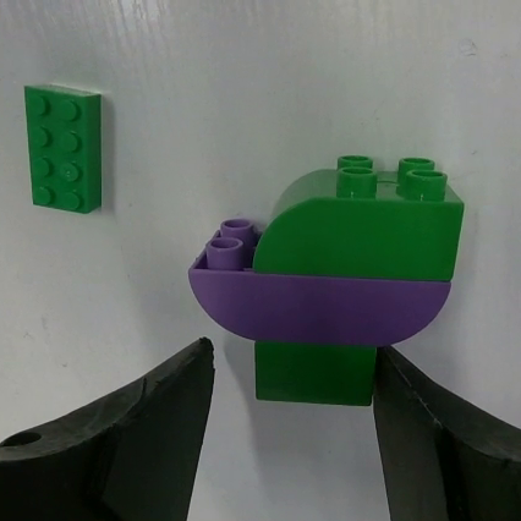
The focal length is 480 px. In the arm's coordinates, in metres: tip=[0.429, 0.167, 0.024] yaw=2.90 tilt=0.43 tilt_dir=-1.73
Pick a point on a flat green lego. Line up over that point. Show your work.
Flat green lego: at (62, 148)
Going straight down, the gripper lands at: (290, 350)
Offset right in the picture ≈ -0.058 m
Offset up in the picture ≈ 0.062 m
Picture right, in the arm's axes = (cos(yaw), sin(yaw)) = (cos(2.90), sin(2.90)) = (-0.971, 0.239)
Picture up, in the arm's axes = (-sin(yaw), cos(yaw)) = (-0.239, -0.971)
Move = offset right × picture right + offset up × picture up = -0.058 × (-0.971, 0.239) + 0.062 × (-0.239, -0.971) = (0.042, -0.074) m
Goal = tip + move = (0.429, 0.167) + (0.042, -0.074) = (0.471, 0.093) m
Length of the move = √(0.042² + (-0.074)²) = 0.085 m
Already lined up (within 0.02 m)? 0.085 ≥ 0.02, so no
